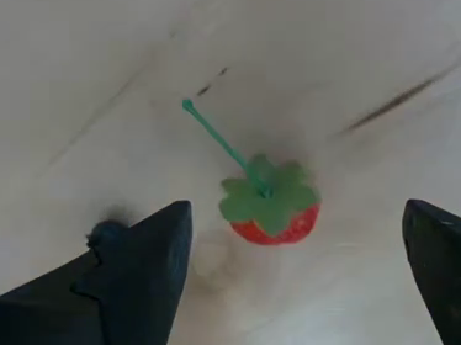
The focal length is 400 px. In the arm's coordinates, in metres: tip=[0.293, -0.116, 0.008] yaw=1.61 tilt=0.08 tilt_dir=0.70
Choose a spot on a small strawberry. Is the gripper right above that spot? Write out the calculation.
Small strawberry: pixel (271, 208)
Going straight down, the gripper lands at: (286, 217)
Gap right in the image ≈ -0.005 m
Gap up in the image ≈ 0.004 m
Image right, in the arm's axes = (cos(yaw), sin(yaw)) = (cos(1.61), sin(1.61)) = (-0.039, 0.999)
Image up, in the arm's axes = (-sin(yaw), cos(yaw)) = (-0.999, -0.039)
Move = gap right · image right + gap up · image up = -0.005 · (-0.039, 0.999) + 0.004 · (-0.999, -0.039) = (-0.004, -0.005) m
New position = tip + move = (0.293, -0.116) + (-0.004, -0.005) = (0.289, -0.121) m
Distance to move = √((-0.004)² + (-0.005)²) = 0.006 m
Lined up (within 0.02 m)? 0.006 < 0.02, so yes
